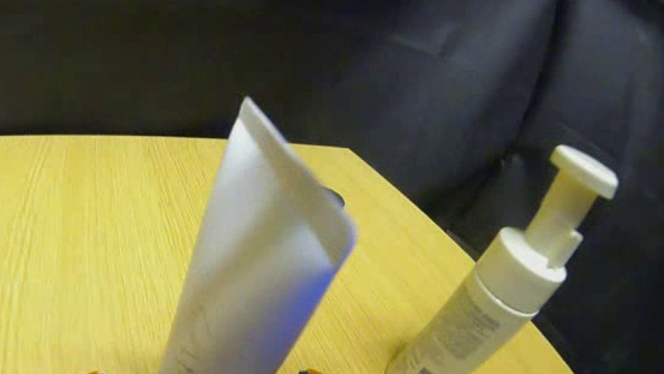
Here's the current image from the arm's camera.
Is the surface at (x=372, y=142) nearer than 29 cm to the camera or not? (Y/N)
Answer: N
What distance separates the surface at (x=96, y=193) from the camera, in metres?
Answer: Estimated at 0.274 m.
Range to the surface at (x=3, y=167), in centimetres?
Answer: The depth is 25.4 cm.
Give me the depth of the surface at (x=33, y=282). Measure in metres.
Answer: Around 0.171 m.
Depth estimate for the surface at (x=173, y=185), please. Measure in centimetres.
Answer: 32.1 cm.
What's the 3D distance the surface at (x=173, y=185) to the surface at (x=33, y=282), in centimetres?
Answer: About 16.8 cm apart.
